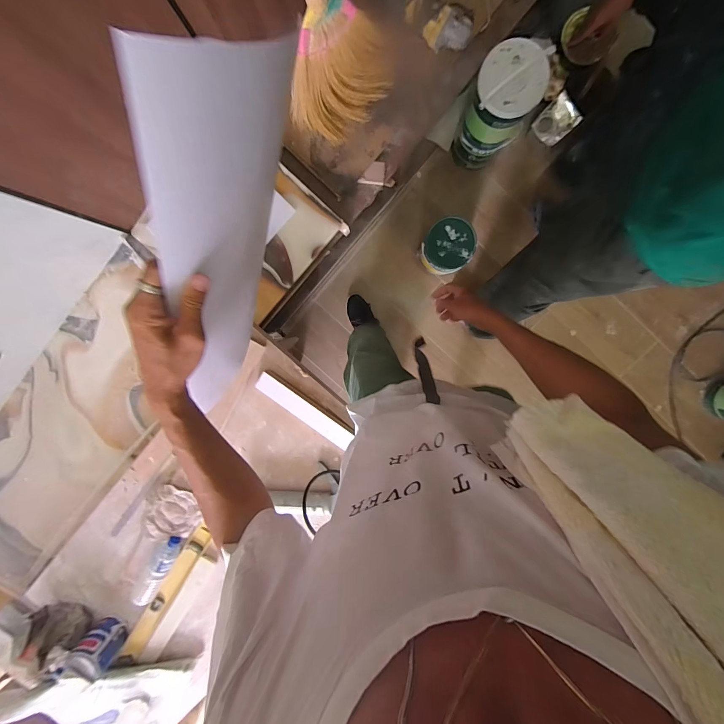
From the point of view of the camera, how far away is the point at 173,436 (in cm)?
34.0

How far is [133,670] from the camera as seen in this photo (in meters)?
0.984

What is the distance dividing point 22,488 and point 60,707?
740 millimetres

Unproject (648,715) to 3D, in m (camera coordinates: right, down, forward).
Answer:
(0.113, 0.139, 0.131)

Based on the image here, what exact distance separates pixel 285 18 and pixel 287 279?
0.632 metres

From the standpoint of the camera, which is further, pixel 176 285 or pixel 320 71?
pixel 320 71

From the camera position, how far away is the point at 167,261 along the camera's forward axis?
0.920 ft

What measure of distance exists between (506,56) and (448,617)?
3.879ft

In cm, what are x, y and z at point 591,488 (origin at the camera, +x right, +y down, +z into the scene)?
(14.1, 7.8, 20.6)

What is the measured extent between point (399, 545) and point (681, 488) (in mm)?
182

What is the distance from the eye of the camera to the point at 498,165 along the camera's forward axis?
4.290ft

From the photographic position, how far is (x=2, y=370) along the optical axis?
0.890 meters

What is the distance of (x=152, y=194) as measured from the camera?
0.236 metres

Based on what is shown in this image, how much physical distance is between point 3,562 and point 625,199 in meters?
1.931

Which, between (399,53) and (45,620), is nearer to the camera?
(399,53)

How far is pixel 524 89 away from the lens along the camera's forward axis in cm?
85.7

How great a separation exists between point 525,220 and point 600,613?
1406 millimetres

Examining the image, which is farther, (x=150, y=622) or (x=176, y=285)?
(x=150, y=622)

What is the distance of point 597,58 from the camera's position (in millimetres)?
1026

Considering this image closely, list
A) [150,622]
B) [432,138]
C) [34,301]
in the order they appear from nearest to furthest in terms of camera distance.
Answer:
[34,301]
[150,622]
[432,138]

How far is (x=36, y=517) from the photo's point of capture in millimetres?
1052

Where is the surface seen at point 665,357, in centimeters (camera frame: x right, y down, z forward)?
(123.6, -1.8, 136.0)

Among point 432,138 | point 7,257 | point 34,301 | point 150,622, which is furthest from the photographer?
point 432,138
